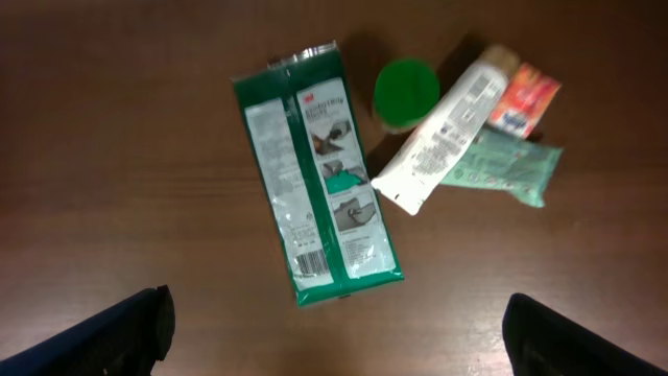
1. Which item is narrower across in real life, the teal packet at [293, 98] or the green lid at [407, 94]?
The green lid.
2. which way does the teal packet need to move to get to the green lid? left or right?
Right.
